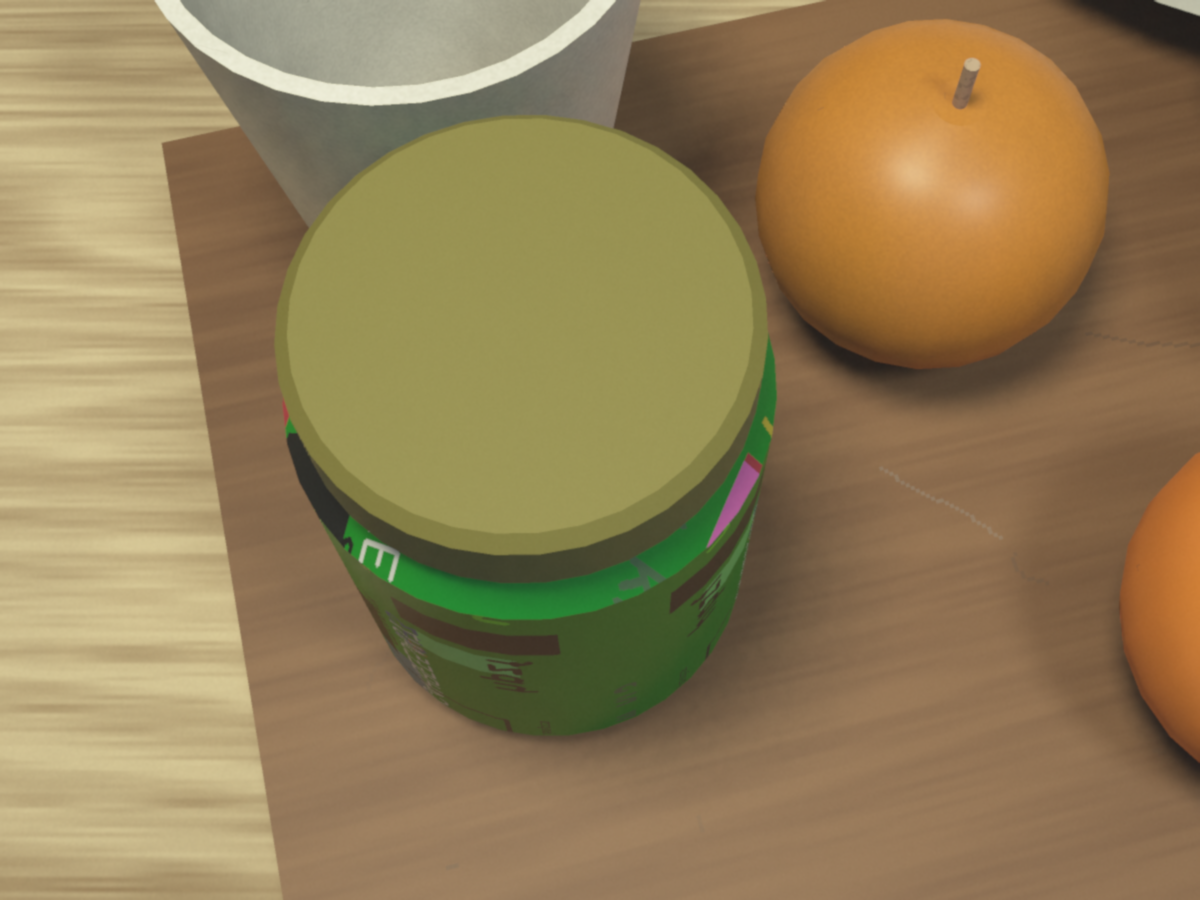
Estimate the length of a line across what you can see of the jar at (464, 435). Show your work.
Physical size ≈ 6.6 cm
Opposite edges: (293, 461), (776, 389)
Size in pixels = √((776 - 293)² + (461 - 389)²) = 488 px
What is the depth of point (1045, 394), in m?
0.293
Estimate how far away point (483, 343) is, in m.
0.191
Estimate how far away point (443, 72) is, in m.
0.312
